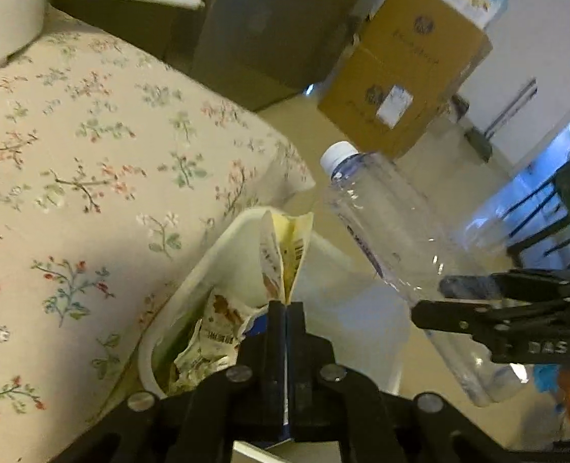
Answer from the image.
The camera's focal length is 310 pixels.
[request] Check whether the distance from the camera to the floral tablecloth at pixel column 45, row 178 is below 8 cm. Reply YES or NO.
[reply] NO
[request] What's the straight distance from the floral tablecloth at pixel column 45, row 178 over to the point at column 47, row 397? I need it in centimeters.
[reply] It's about 15.0 cm.
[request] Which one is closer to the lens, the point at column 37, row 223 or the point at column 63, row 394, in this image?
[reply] The point at column 63, row 394 is in front.
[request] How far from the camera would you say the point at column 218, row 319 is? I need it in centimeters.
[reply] Roughly 39.2 cm.
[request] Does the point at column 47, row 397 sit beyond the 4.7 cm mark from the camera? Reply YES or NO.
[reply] YES
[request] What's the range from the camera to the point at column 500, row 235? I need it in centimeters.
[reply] I'd estimate 133.4 cm.
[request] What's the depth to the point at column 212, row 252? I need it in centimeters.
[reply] Looks like 26.4 cm.
